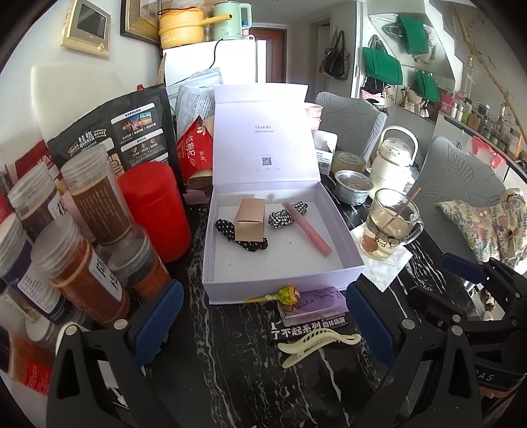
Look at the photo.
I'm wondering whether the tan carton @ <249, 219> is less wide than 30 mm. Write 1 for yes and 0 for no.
0
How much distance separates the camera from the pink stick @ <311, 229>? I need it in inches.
Approx. 13.6 in
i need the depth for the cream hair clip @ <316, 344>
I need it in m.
Approx. 0.207 m
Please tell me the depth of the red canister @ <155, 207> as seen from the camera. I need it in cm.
Approx. 24.6 cm
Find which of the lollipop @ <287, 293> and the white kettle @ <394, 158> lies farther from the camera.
The white kettle
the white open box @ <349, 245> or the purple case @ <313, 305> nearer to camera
The purple case
